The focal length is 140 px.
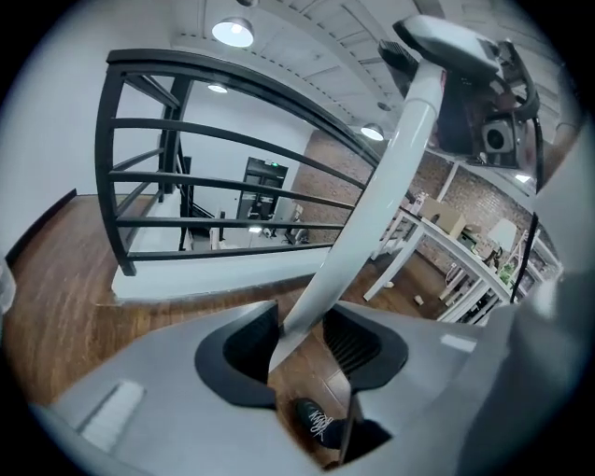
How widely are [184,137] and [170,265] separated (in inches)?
199.46

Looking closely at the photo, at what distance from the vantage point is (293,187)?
6781 millimetres

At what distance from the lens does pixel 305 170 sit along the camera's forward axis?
6.03 metres

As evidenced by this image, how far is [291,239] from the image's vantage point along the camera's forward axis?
6.28 m

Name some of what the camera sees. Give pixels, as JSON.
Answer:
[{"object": "long white pole", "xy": [373, 199]}]

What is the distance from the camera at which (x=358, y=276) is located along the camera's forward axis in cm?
131.4

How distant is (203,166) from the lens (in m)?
4.02

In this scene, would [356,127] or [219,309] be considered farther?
[356,127]

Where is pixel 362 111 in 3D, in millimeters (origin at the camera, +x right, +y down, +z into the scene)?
(1999, -3849, 3145)

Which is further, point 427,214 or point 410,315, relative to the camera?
point 410,315

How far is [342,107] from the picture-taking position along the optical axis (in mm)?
3475

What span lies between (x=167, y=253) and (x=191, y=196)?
13.954 feet

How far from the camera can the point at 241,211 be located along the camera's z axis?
6.41 metres

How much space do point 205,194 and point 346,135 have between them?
5.61 m

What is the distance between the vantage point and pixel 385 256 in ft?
6.55

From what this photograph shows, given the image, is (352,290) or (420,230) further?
(352,290)

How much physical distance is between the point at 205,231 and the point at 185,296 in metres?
4.72

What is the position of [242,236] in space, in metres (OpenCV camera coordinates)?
(-2.234, -0.051, 5.488)
